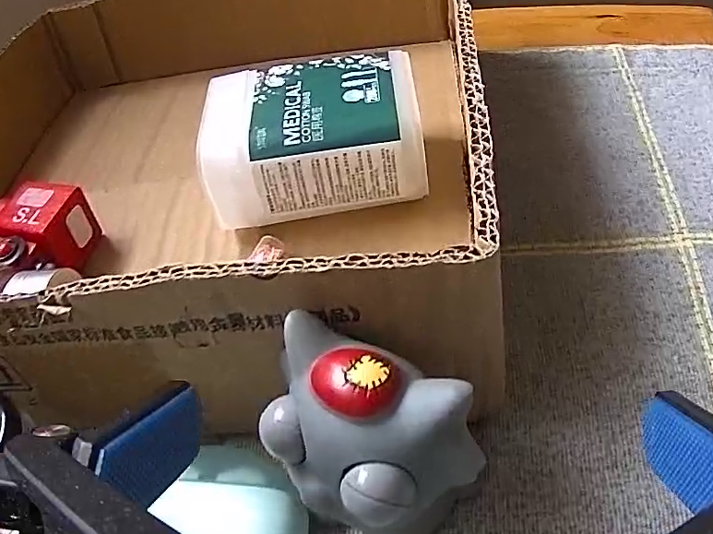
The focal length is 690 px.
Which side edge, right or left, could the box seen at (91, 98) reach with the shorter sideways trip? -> left
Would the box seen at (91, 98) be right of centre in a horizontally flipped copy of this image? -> yes
